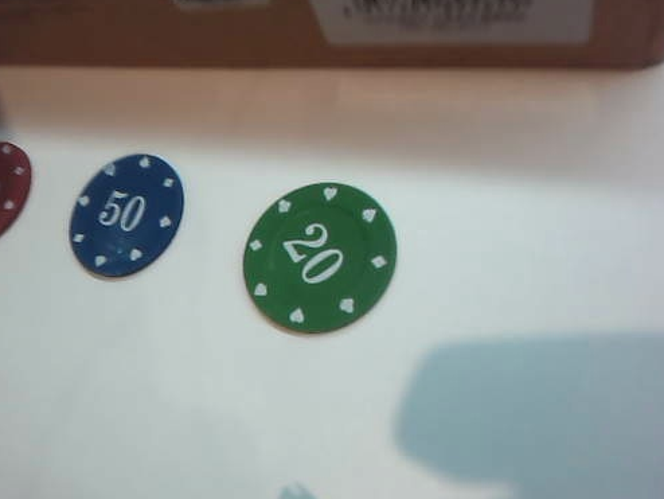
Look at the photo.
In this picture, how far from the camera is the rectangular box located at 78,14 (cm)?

17.8 cm

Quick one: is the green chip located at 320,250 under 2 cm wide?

no

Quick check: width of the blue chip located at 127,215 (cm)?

3.8 cm

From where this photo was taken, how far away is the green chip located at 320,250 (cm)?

14.6 cm

